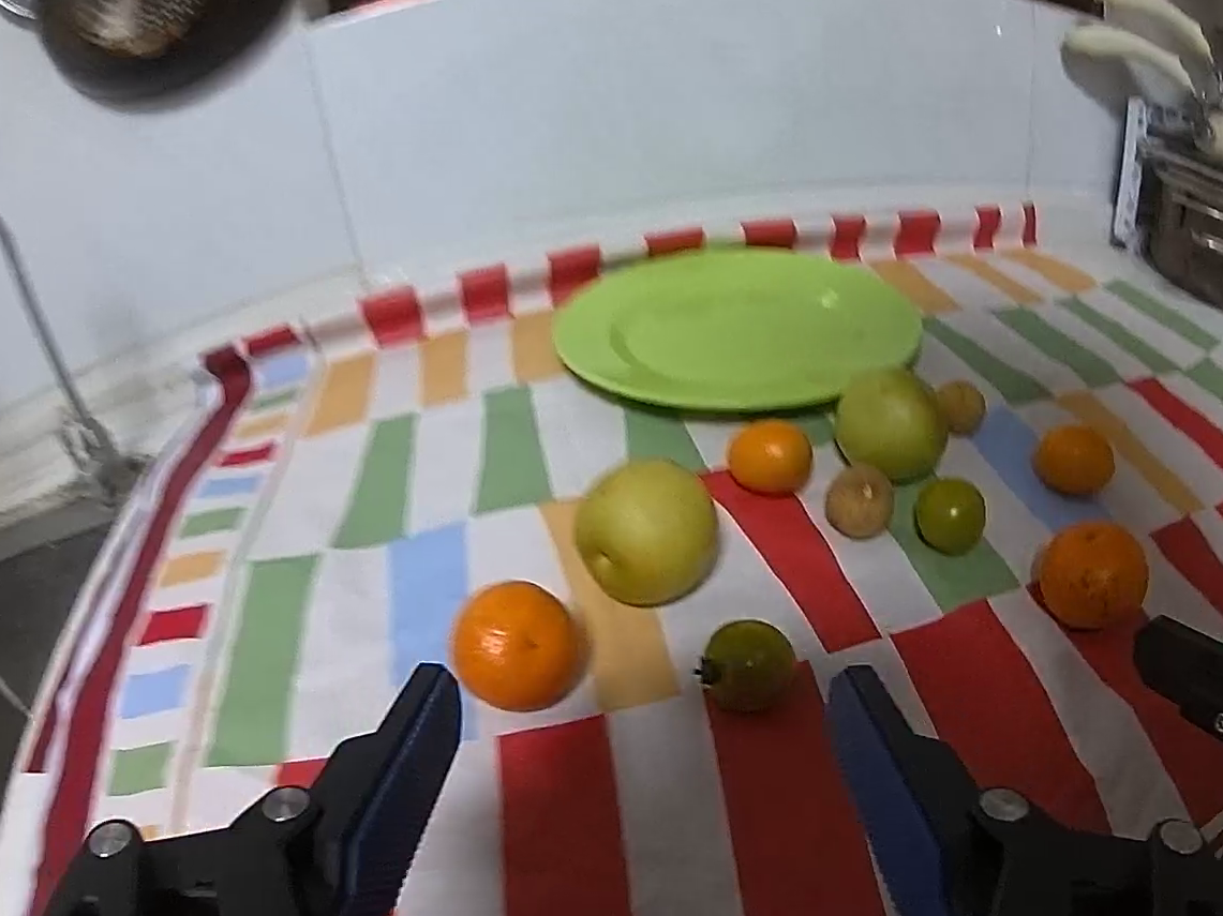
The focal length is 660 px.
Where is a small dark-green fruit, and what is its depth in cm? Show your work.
Position in the image: (748, 665)
Endpoints: (712, 702), (782, 632)
Apparent size = √((782 − 712)² + (702 − 632)²) = 99 px
Real size ≈ 3.0 cm
Distance from the camera = focal length × real size / apparent size = 660 × 3.0 / 99 = 20.0 cm
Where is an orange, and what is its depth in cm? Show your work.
Position in the image: (515, 641)
Endpoints: (467, 599), (565, 697)
Apparent size = √((565 − 467)² + (697 − 599)²) = 139 px
Real size ≈ 4.2 cm
Distance from the camera = focal length × real size / apparent size = 660 × 4.2 / 139 = 19.9 cm
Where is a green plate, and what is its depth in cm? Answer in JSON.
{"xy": [735, 329], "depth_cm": 38.8}
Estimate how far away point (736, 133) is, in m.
0.427
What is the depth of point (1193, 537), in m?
0.220
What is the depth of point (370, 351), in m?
0.443
